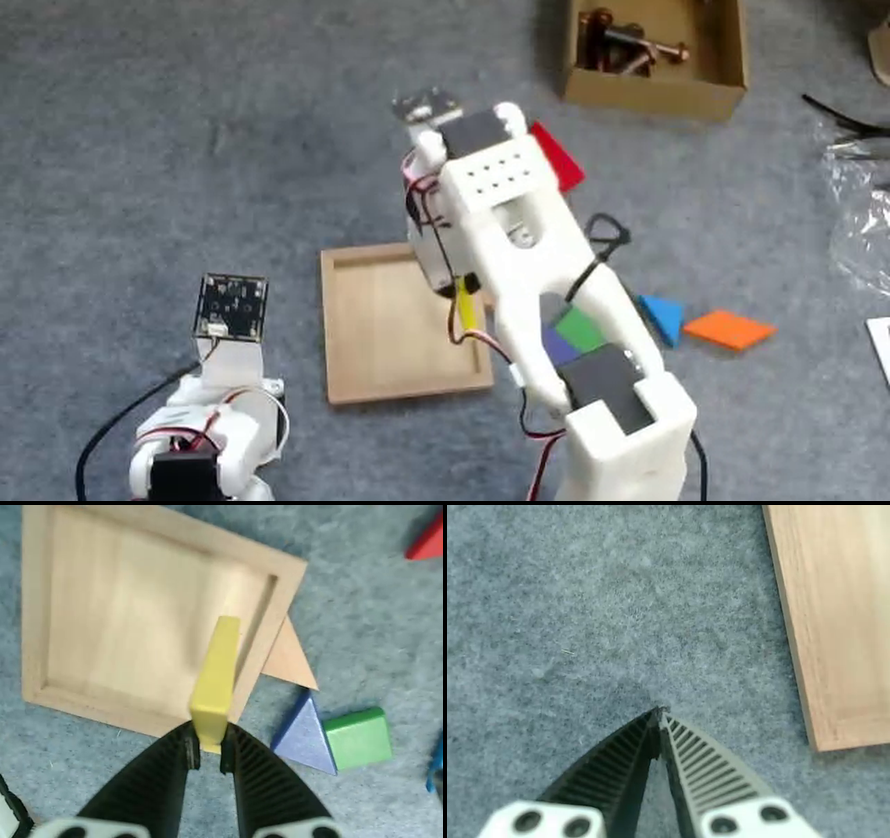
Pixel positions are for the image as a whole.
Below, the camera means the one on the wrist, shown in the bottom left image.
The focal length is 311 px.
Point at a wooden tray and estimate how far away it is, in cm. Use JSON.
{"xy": [36, 601], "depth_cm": 15.0}
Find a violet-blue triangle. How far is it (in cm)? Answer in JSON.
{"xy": [305, 738], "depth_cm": 18.8}
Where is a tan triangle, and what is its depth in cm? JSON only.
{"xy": [288, 661], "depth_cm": 16.2}
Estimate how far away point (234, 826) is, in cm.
24.3
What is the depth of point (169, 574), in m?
0.15
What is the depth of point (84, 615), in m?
0.16
